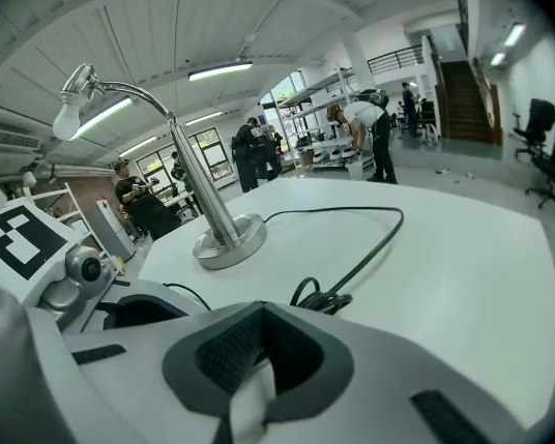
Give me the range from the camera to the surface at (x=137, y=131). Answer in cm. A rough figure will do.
The distance from the camera to the surface at (x=137, y=131) is 314 cm.

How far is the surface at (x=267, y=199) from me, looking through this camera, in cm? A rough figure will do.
The distance between the lens and the surface at (x=267, y=199) is 48 cm.

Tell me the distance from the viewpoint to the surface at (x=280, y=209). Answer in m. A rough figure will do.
The distance from the camera to the surface at (x=280, y=209) is 0.38 m.

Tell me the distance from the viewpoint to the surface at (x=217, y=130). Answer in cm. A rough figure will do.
The depth of the surface at (x=217, y=130) is 470 cm.

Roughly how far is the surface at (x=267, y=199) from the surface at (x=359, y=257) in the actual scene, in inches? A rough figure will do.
A straight line from the surface at (x=267, y=199) to the surface at (x=359, y=257) would be 14 in long.

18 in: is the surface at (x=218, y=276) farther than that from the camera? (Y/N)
N

